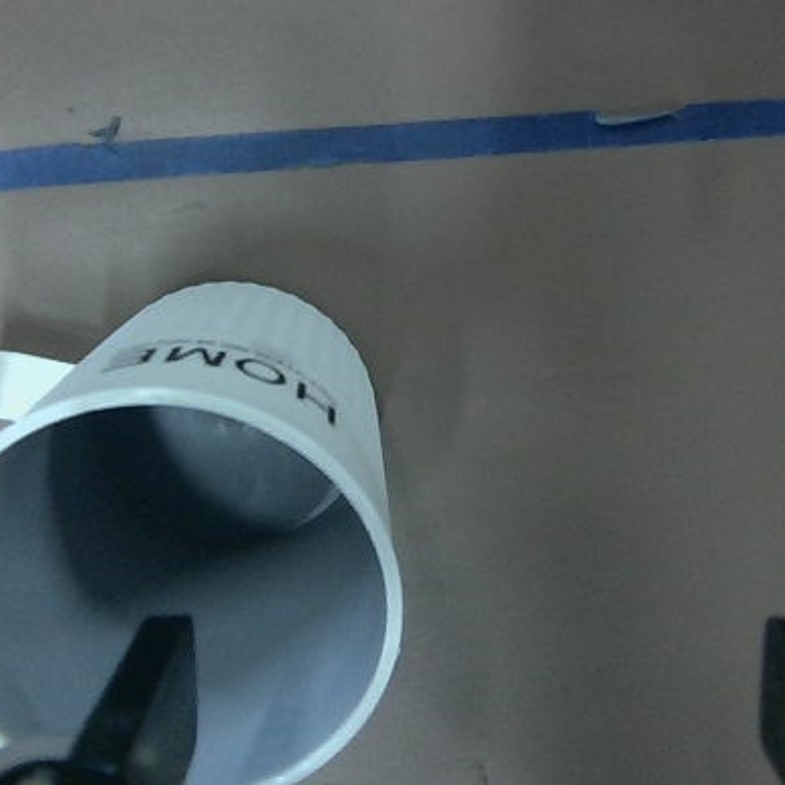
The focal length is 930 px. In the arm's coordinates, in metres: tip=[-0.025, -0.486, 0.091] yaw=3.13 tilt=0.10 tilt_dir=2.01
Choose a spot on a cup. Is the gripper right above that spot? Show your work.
Cup: at (190, 472)
Going straight down, the gripper lands at: (430, 439)
Gap right in the image ~ -0.067 m
Gap up in the image ~ -0.007 m
Image right, in the arm's axes = (cos(yaw), sin(yaw)) = (cos(3.13), sin(3.13)) = (-1.000, 0.012)
Image up, in the arm's axes = (-sin(yaw), cos(yaw)) = (-0.012, -1.000)
Move = gap right * image right + gap up * image up = -0.067 * (-1.000, 0.012) + (-0.007) * (-0.012, -1.000) = (0.067, 0.006) m
Goal = tip + move = (-0.025, -0.486) + (0.067, 0.006) = (0.042, -0.480) m
Distance to move = sqrt(0.067**2 + 0.006**2) = 0.067 m
Lined up (within 0.02 m)? 0.067 >= 0.02, so no
